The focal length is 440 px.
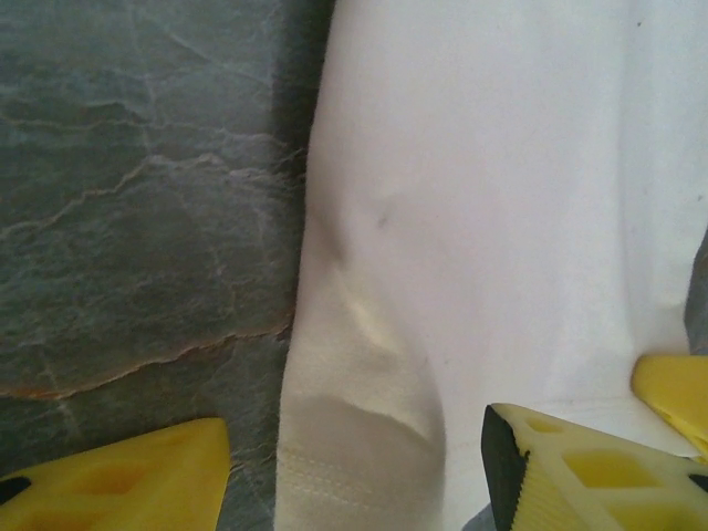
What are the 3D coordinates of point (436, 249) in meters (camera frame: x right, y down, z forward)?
(0.022, -0.004, 0.111)

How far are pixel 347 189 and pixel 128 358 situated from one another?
2.09 inches

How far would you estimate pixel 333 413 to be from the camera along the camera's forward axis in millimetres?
101

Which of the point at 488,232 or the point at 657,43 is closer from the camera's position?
the point at 488,232

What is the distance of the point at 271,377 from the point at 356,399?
2.1 centimetres

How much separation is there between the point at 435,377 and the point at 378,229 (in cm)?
4.3

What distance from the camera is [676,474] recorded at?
0.204ft

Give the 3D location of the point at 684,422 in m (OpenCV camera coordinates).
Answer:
(0.119, 0.055, 0.153)

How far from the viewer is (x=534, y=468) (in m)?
0.068

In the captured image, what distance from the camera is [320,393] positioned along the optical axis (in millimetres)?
99

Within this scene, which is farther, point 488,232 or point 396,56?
point 488,232

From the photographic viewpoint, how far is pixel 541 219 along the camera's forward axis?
0.428ft

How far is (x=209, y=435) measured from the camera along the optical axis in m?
0.084

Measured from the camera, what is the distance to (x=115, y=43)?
0.222 ft

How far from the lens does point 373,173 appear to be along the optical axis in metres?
0.094

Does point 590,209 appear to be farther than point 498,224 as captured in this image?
Yes

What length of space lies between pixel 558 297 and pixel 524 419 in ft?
0.237

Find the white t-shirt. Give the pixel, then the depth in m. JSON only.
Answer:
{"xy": [487, 187], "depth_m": 0.116}
